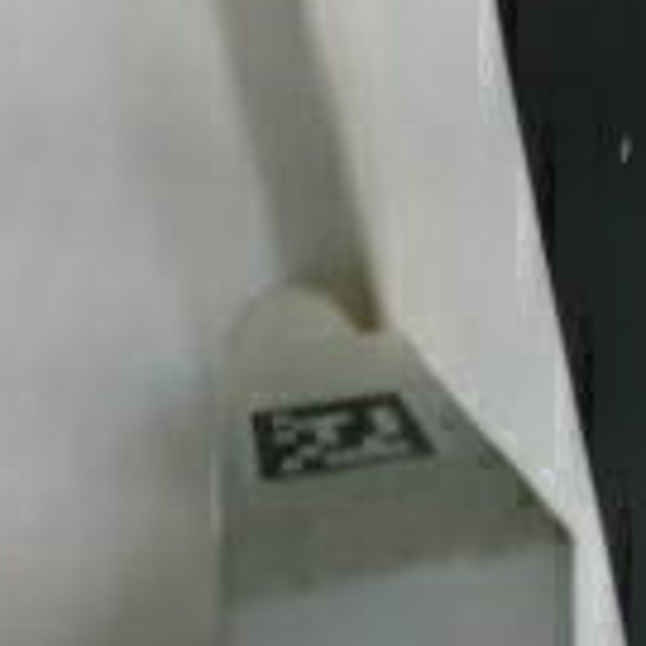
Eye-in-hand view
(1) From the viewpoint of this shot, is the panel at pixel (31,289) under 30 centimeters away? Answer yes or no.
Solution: Yes
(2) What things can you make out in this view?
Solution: I can see a pale grey angular part with a rounded top, a black-and-white marker on it, whitish surfaces around it and a dark area at the right.
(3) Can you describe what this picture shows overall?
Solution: It is a blurry close-up of a pale grey, angular part with a rounded top, set against whitish surfaces. A black-and-white square-patterned marker sits on its sloping face. A very dark area fills the right edge of the picture.
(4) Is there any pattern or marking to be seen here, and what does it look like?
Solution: Yes, there is a blocky black-and-white marker with a dark border, like a printed machine-readable tag.
